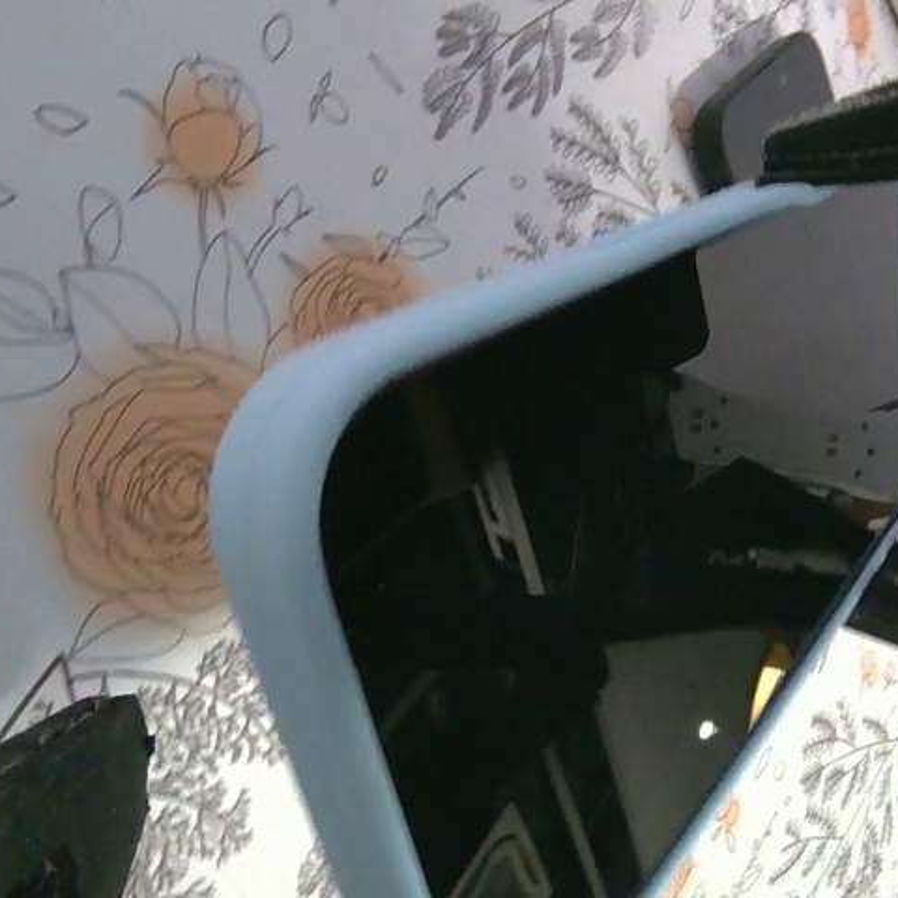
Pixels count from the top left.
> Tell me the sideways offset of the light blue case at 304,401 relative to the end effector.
left: 0.016 m
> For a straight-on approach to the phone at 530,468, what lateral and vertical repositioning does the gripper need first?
right: 0.000 m; up: 0.038 m
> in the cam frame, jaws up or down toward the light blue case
up
